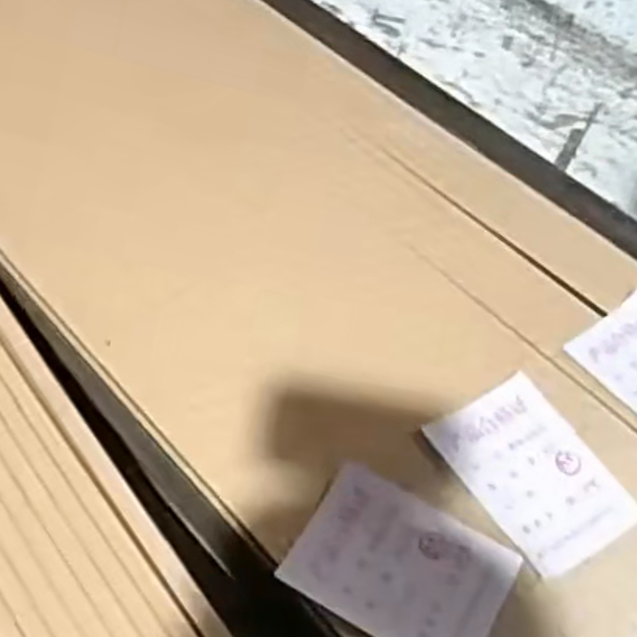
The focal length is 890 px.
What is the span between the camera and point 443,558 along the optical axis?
0.467m

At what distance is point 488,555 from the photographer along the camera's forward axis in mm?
466

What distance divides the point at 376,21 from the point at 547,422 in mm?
530

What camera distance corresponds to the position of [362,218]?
24.44 inches

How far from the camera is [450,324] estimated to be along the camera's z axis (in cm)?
56.8

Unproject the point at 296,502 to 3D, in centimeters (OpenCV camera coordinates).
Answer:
(-1.2, 10.0, 49.1)

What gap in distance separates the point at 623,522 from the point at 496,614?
92mm

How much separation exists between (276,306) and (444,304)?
10.8 centimetres

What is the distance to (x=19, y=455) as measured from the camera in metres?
0.496

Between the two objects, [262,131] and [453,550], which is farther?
[262,131]

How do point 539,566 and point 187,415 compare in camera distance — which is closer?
point 539,566

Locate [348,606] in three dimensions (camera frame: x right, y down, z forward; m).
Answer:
(0.015, 0.143, 0.451)

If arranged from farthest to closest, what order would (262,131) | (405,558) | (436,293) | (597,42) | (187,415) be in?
(597,42)
(262,131)
(436,293)
(187,415)
(405,558)

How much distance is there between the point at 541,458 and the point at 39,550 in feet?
0.906

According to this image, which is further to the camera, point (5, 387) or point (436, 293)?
point (436, 293)

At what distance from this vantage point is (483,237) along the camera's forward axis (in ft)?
2.001

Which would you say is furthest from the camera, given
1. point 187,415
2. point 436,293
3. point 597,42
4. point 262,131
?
point 597,42

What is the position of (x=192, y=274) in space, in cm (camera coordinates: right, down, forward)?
(-8.4, -2.9, 59.0)

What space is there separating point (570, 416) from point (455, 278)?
11.6cm

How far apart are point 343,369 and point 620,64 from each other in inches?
20.54

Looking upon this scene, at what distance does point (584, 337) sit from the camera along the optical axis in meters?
0.565

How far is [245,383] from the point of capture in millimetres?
538

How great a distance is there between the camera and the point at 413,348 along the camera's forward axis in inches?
22.02
